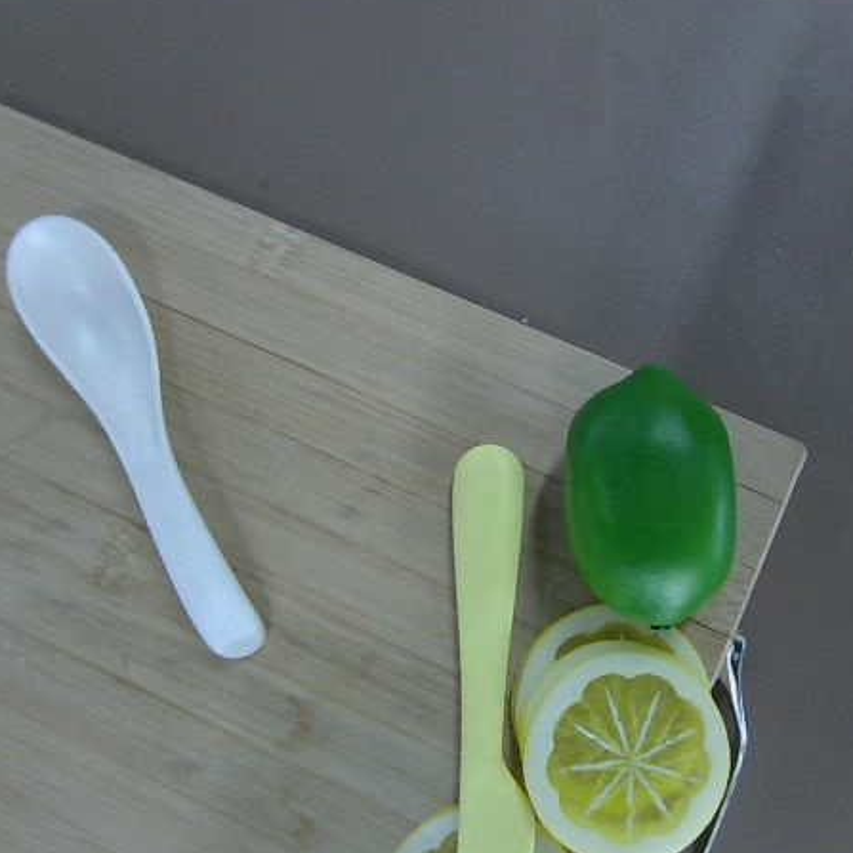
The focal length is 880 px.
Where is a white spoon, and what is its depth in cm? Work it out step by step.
Position in the image: (75, 296)
Endpoints: (33, 222), (264, 632)
Apparent span = sqrt((264 - 33)**2 + (632 - 222)**2) = 471 px
True span ~ 14.6 cm
Depth = focal length * true span / apparent span = 880 * 14.6 / 471 = 27.3 cm
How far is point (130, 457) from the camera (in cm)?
26.8
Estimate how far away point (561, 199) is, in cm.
30.9
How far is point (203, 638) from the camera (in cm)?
26.9
